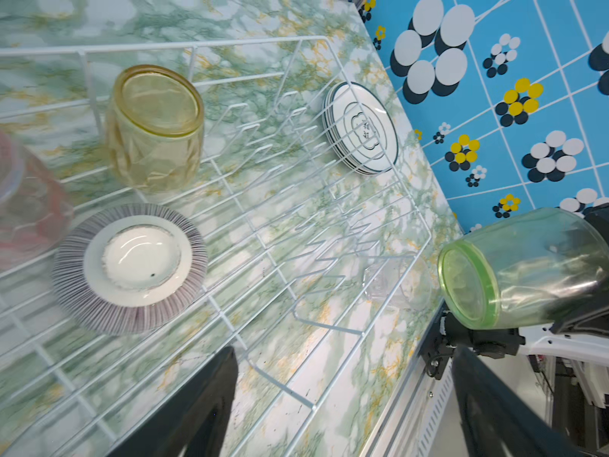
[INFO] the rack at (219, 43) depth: 10 in
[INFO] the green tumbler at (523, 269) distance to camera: 6 in
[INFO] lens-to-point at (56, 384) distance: 10 in
